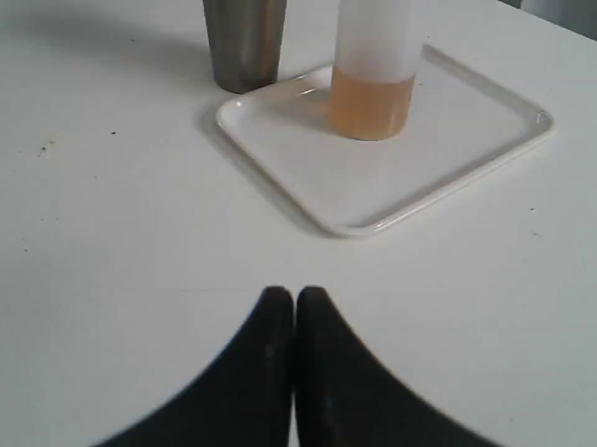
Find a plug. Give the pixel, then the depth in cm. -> I don't see any plug in this image.
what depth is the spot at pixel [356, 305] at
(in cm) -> 35.4 cm
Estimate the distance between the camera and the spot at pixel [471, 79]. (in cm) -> 57.5 cm
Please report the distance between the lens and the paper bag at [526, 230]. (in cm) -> I don't see the paper bag anywhere in the frame.
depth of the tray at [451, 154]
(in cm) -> 48.0 cm
